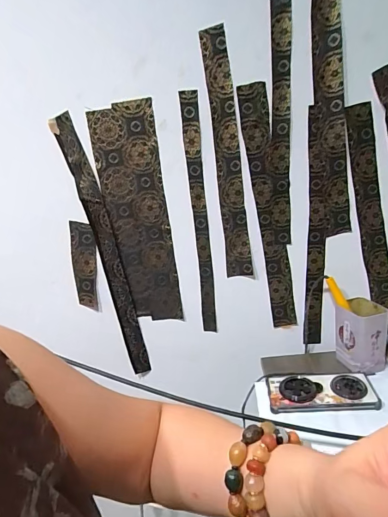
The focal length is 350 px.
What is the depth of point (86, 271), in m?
0.690
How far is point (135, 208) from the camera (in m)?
0.656
